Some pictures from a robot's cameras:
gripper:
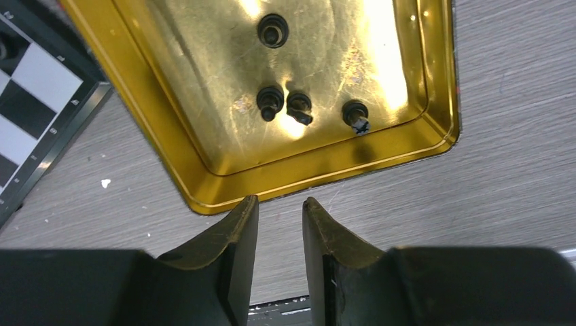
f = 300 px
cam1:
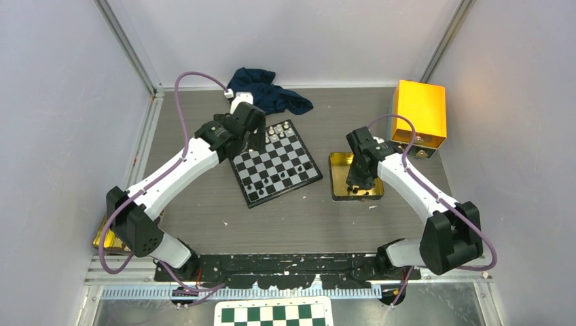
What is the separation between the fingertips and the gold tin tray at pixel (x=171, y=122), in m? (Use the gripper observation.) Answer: ~0.10 m
